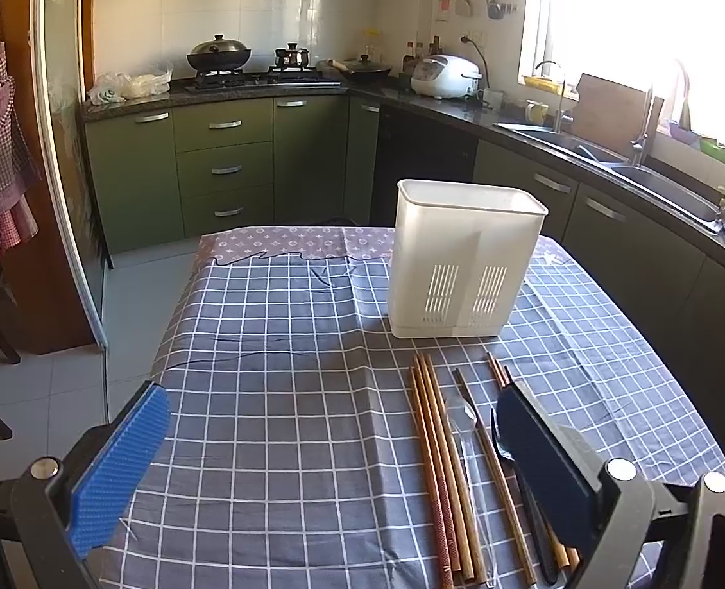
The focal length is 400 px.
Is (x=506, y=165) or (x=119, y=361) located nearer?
(x=506, y=165)

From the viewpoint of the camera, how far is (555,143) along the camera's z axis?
126.3 centimetres

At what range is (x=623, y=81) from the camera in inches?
45.78

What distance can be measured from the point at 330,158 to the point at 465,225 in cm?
176.2

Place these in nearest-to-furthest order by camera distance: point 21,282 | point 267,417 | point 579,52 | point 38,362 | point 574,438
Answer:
point 574,438 < point 267,417 < point 21,282 < point 38,362 < point 579,52

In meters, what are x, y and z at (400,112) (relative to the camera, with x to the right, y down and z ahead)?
(0.165, -0.748, 1.509)

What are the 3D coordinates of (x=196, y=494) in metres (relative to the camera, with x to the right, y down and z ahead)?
(-0.122, 0.154, 0.254)

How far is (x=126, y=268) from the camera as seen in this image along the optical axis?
5.585ft

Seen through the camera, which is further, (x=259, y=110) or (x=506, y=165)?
(x=259, y=110)

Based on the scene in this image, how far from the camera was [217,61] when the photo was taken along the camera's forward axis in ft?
5.039

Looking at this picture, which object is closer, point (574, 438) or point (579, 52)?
point (574, 438)

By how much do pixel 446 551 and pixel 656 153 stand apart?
150.8cm

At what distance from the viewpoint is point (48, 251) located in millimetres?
980

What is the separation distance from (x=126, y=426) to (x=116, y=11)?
231.0 centimetres

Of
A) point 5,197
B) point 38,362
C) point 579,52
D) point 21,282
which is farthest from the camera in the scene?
point 579,52

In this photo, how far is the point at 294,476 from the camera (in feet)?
0.924

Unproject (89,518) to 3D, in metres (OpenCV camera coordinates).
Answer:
(-0.056, 0.048, 0.058)

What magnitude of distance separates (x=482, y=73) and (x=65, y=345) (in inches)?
88.14

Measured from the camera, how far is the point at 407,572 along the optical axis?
0.222 meters

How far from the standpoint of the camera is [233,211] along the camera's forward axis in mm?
1873

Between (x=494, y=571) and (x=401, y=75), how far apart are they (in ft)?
7.170

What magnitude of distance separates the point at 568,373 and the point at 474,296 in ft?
0.479

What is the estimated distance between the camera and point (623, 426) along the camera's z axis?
33.1cm
